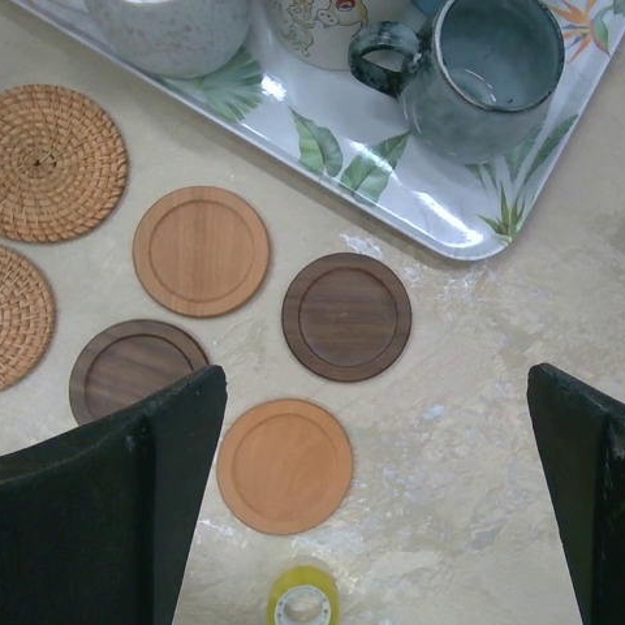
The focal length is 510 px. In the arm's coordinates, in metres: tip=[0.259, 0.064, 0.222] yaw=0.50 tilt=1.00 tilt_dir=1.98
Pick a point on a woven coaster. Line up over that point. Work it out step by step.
Woven coaster: at (39, 152)
Where the gripper would land: (337, 373)
Offset right in the image ≈ -0.198 m
Offset up in the image ≈ 0.147 m
Image right, in the arm's axes = (cos(yaw), sin(yaw)) = (cos(0.50), sin(0.50)) = (0.878, 0.479)
Image up, in the arm's axes = (-sin(yaw), cos(yaw)) = (-0.479, 0.878)
Move = offset right * image right + offset up * image up = -0.198 * (0.878, 0.479) + 0.147 * (-0.479, 0.878) = (-0.244, 0.034) m
Goal = tip + move = (0.259, 0.064) + (-0.244, 0.034) = (0.015, 0.098) m
Length of the move = sqrt((-0.244)^2 + 0.034^2) = 0.246 m
Lined up before the move (within 0.02 m)? 0.246 >= 0.02, so no
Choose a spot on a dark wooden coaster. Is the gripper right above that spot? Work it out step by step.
Dark wooden coaster: at (347, 313)
Where the gripper would land: (337, 373)
Offset right in the image ≈ 0.006 m
Offset up in the image ≈ 0.041 m
Image right, in the arm's axes = (cos(yaw), sin(yaw)) = (cos(0.50), sin(0.50)) = (0.878, 0.479)
Image up, in the arm's axes = (-sin(yaw), cos(yaw)) = (-0.479, 0.878)
Move = offset right * image right + offset up * image up = 0.006 * (0.878, 0.479) + 0.041 * (-0.479, 0.878) = (-0.014, 0.039) m
Goal = tip + move = (0.259, 0.064) + (-0.014, 0.039) = (0.245, 0.103) m
Length of the move = sqrt((-0.014)^2 + 0.039^2) = 0.041 m
Lined up (within 0.02 m)? 0.041 >= 0.02, so no
